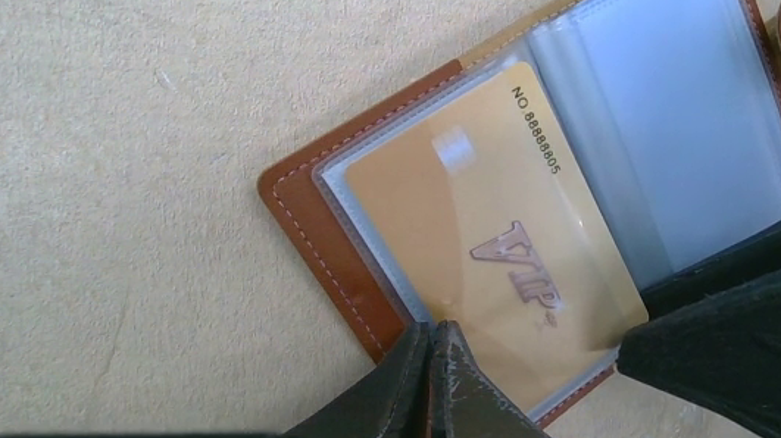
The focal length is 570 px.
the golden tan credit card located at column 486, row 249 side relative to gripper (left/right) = right
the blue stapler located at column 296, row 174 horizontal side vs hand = not in view
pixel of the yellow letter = no yellow letter in this image
